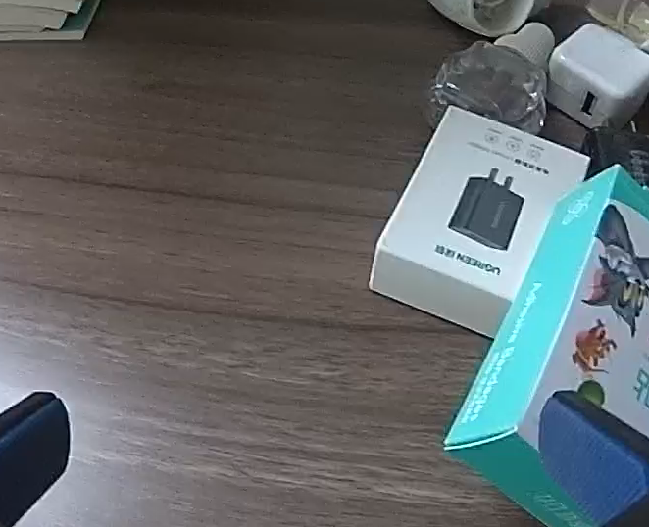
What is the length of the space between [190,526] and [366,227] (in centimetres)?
12.5

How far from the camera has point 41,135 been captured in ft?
0.964

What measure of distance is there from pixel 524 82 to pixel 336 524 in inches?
7.31

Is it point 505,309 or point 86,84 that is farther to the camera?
point 86,84

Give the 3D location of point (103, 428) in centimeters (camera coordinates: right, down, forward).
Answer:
(-6.9, 5.3, 22.0)

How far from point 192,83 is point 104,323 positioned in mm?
125

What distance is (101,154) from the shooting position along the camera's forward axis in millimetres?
288

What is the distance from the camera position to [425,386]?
23.2cm

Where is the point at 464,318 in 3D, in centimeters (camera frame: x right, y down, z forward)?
(4.6, 1.8, 23.9)

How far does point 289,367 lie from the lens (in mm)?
235

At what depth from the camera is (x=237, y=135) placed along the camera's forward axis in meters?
0.296

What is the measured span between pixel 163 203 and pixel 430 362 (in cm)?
11.7

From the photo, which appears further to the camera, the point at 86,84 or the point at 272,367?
the point at 86,84

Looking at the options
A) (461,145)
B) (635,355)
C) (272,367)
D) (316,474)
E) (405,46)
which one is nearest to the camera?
(635,355)

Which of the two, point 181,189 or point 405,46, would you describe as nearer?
point 181,189

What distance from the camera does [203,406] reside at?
226 millimetres

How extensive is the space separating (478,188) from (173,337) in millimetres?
116

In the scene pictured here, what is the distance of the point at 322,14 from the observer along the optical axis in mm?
347

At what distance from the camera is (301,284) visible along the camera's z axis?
25.5 cm

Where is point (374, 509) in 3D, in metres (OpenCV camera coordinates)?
(0.015, 0.073, 0.208)

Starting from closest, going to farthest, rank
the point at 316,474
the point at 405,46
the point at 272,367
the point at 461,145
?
the point at 316,474 → the point at 272,367 → the point at 461,145 → the point at 405,46

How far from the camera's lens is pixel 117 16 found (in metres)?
0.343

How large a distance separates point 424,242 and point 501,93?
83mm
